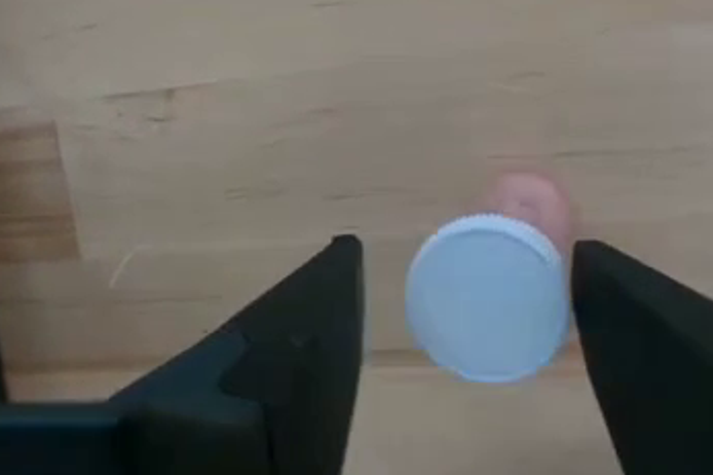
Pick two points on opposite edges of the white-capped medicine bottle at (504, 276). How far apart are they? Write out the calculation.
Physical span ≈ 2.5 cm
Edge pixels: (409, 275), (564, 278)
Apparent span = √((564 - 409)² + (278 - 275)²) = 155 px
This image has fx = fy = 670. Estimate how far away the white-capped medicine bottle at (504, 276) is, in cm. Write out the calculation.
Depth = focal length × physical span / apparent span = 670 × 2.5 / 155 = 10.8 cm
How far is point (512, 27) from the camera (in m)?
0.16
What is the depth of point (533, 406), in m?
0.18
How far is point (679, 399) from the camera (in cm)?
7.3
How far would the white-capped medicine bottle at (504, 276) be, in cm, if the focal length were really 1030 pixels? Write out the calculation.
Depth = focal length × physical span / apparent span = 1030 × 2.5 / 155 = 16.6 cm
